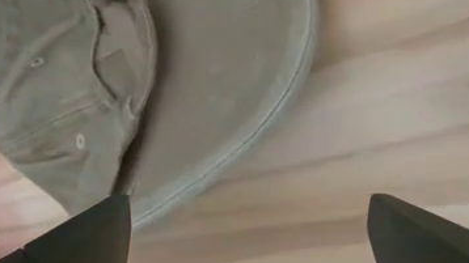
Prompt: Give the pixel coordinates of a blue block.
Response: No blue block in this image

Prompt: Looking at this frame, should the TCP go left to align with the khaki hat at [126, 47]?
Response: Yes

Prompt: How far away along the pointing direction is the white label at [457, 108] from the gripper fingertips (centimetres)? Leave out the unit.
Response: No white label in view

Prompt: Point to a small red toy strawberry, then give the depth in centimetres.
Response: Small red toy strawberry not visible

